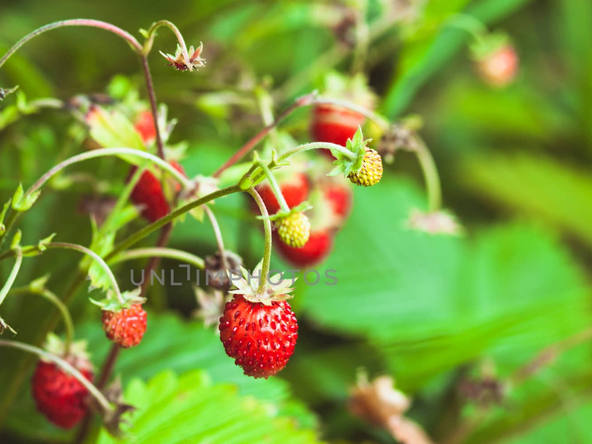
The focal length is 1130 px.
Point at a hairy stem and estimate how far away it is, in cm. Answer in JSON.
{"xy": [103, 155], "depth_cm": 18.0}
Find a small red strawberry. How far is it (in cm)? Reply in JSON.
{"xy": [260, 327], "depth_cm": 16.5}
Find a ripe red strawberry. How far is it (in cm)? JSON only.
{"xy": [62, 386], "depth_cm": 19.4}
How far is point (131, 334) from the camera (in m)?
0.17
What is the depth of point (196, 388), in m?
0.21
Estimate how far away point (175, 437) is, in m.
0.20
